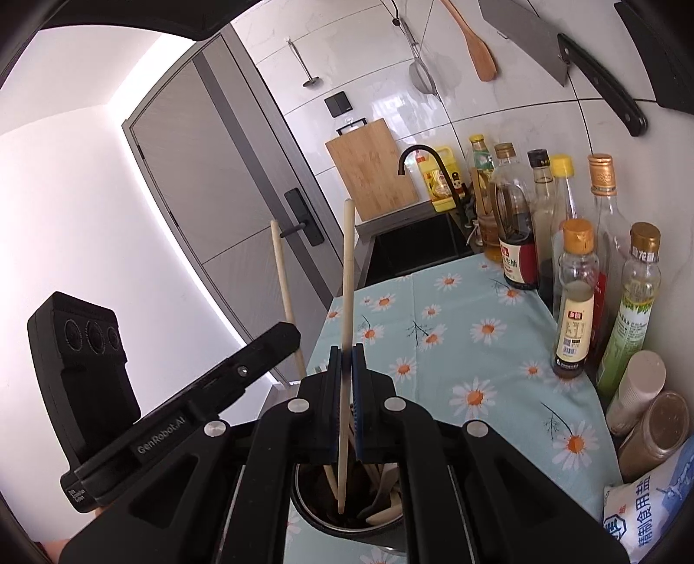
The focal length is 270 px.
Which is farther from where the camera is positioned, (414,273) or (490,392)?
(414,273)

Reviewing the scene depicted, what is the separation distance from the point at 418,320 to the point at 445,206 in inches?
24.06

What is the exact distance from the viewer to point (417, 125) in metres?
0.845

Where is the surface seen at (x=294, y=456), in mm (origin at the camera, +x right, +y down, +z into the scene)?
(-14, 49, 66)

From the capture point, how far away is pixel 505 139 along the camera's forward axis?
42.3 cm

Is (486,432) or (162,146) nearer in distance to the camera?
(486,432)

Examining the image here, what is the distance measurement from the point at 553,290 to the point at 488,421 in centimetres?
22.7

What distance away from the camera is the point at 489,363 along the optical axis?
33.0 centimetres

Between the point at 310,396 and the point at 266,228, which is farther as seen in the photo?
the point at 266,228

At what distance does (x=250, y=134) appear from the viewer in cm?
98.0

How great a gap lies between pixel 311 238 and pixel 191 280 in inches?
32.73

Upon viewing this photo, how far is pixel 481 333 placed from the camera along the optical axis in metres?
0.385

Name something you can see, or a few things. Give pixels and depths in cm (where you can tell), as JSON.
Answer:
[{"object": "daisy-print cloth", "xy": [469, 347], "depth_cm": 37.6}, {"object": "holder", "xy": [382, 538]}, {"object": "salt bag", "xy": [646, 512]}]

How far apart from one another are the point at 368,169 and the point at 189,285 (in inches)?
47.29

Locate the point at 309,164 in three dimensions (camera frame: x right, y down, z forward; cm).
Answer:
(-14.4, -51.0, 101.2)

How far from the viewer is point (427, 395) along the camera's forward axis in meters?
0.340

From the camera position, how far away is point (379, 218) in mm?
1050

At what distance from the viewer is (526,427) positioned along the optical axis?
22.3 centimetres
